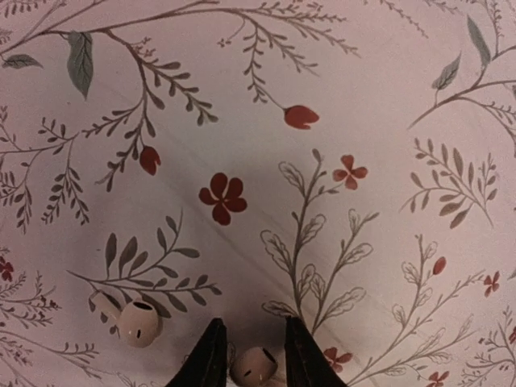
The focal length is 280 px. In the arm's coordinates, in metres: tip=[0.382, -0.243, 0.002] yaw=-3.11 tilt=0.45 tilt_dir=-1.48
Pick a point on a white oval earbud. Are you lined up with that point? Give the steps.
White oval earbud: at (255, 366)
Spot straight below the gripper: (256, 327)
Error right in the image: about 0.000 m
Error up in the image: about -0.013 m
Image right, in the arm's axes = (cos(yaw), sin(yaw)) = (cos(-3.11), sin(-3.11)) = (-1.000, -0.032)
Image up, in the arm's axes = (-sin(yaw), cos(yaw)) = (0.032, -1.000)
Move = error right * image right + error up * image up = 0.000 * (-1.000, -0.032) + (-0.013) * (0.032, -1.000) = (0.000, 0.013) m
New position = tip + move = (0.382, -0.243) + (0.000, 0.013) = (0.382, -0.230) m
Distance to move = sqrt(0.000^2 + 0.013^2) = 0.013 m
Lined up (within 0.02 m)? 0.013 < 0.02, so yes
